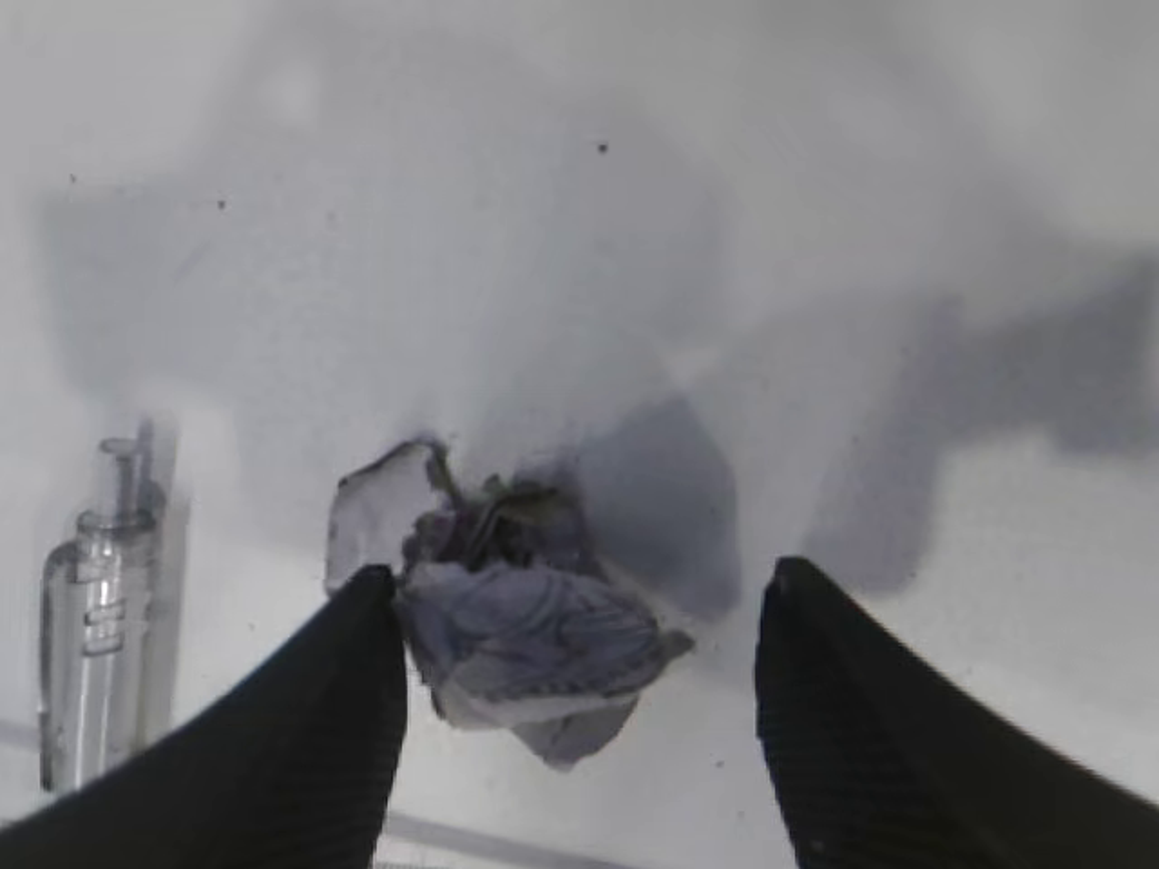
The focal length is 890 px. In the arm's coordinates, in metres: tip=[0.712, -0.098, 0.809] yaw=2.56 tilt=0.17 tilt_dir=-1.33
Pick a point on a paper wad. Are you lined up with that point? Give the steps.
Paper wad: at (518, 623)
Spot straight below the gripper: (574, 586)
Gap right in the image ≈ -0.005 m
Gap up in the image ≈ 0.004 m
Image right, in the arm's axes = (cos(yaw), sin(yaw)) = (cos(2.56), sin(2.56)) = (-0.836, 0.549)
Image up, in the arm's axes = (-sin(yaw), cos(yaw)) = (-0.549, -0.836)
Move = gap right × image right + gap up × image up = -0.005 × (-0.836, 0.549) + 0.004 × (-0.549, -0.836) = (0.002, -0.006) m
New position = tip + move = (0.712, -0.098) + (0.002, -0.006) = (0.714, -0.104) m
Length of the move = √(0.002² + (-0.006)²) = 0.006 m
Lined up (within 0.02 m)? 0.006 < 0.02, so yes
